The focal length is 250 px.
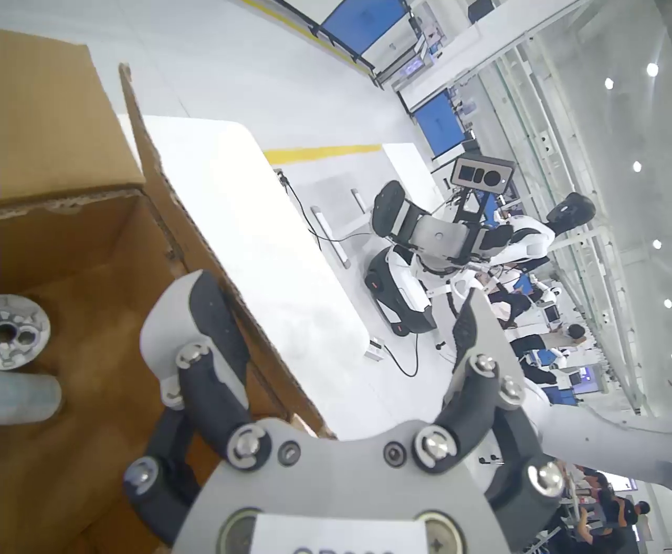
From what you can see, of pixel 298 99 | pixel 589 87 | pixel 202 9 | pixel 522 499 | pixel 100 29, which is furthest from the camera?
pixel 589 87

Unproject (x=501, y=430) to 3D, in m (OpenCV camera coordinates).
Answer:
(0.049, 0.047, 0.074)

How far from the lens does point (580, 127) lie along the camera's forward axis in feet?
14.985

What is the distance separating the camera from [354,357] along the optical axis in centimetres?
57.3

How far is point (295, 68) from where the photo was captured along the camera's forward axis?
248.1cm

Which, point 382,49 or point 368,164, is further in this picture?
point 382,49

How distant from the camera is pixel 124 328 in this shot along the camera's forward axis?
0.862 ft

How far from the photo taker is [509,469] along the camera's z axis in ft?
0.212

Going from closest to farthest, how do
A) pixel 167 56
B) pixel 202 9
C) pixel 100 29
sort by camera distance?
pixel 100 29 < pixel 167 56 < pixel 202 9

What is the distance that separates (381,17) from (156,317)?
5.075 m

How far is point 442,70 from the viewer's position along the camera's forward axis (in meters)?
4.756

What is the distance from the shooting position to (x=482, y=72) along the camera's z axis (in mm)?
4984

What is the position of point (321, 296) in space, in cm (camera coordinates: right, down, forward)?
(-4.3, 4.3, 55.7)

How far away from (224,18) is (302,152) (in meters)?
1.256

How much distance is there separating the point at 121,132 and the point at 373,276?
5.843 feet

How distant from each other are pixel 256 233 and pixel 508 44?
6.369 meters

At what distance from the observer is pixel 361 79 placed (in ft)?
13.348

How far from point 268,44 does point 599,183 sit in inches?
261.90

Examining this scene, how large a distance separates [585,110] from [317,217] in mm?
6312

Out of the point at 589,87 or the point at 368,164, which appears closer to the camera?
the point at 368,164

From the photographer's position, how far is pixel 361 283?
6.293 ft

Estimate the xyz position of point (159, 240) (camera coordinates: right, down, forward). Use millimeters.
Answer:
(-149, -31, 200)

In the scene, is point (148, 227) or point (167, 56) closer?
point (148, 227)
